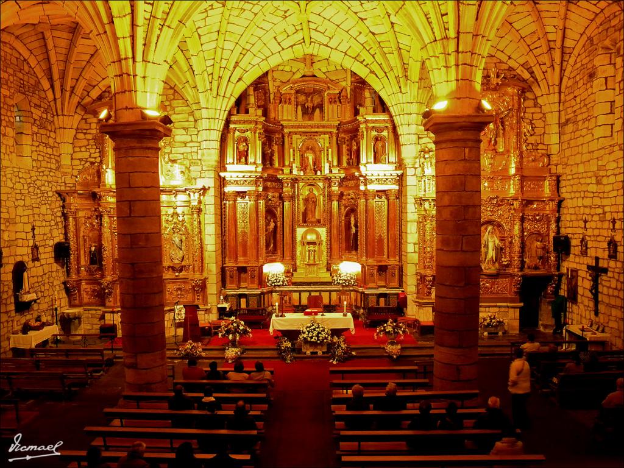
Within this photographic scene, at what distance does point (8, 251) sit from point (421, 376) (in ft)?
40.9

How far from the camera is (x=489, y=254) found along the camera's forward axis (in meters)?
16.6

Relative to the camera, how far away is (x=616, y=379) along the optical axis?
9320 mm

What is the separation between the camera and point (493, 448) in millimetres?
6676

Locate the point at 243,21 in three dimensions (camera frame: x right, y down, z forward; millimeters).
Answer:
(-2241, -6942, 15586)

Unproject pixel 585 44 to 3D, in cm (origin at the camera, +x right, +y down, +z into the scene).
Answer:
(817, -566, 1422)

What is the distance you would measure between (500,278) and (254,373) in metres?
10.3

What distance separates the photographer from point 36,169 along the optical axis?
1587 cm

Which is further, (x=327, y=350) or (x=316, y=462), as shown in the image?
(x=327, y=350)

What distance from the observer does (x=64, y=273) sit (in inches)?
684

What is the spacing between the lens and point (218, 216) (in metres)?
18.1

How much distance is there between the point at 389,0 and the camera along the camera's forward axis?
10258 millimetres

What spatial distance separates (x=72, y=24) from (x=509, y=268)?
16.2 metres

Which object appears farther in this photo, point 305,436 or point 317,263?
point 317,263

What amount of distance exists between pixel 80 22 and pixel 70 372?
8.16 m

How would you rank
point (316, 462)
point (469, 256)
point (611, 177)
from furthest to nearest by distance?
point (611, 177) → point (469, 256) → point (316, 462)

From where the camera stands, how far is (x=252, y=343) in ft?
50.0

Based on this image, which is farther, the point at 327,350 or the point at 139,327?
the point at 327,350

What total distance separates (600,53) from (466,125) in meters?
7.01

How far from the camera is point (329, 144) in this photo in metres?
19.5

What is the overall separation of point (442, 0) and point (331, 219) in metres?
11.1

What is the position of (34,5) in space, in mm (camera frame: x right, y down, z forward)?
(-7132, -5879, 12250)

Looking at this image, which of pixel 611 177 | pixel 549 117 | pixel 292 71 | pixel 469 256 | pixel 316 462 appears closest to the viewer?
pixel 316 462
